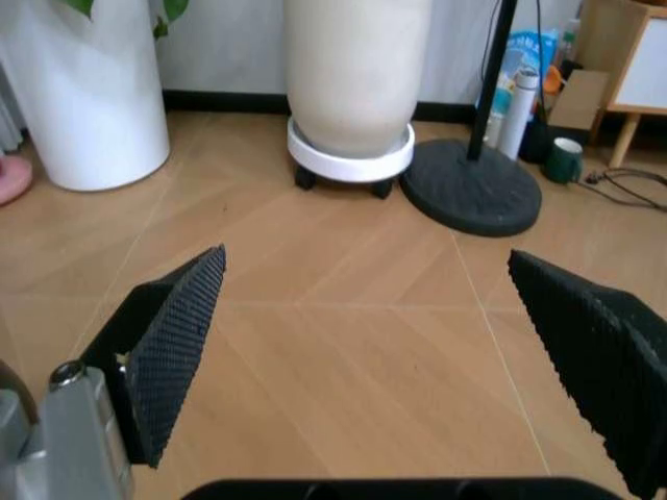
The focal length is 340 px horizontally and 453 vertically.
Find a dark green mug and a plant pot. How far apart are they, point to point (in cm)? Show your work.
Dark green mug: pixel (564, 164), depth ≈ 108.1 cm
Plant pot: pixel (355, 51), depth ≈ 78.0 cm
Gap in the image plane ≈ 71.3 cm
Depth gap = 108.1 - 78.0 = 30.1 cm
Straight-line distance = √(gap in the image plane² + depth gap²) = √(71.3² + 30.1²) = 77.4 cm
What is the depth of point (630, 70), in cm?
103.5
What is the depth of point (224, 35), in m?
1.256
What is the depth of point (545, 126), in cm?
114.1
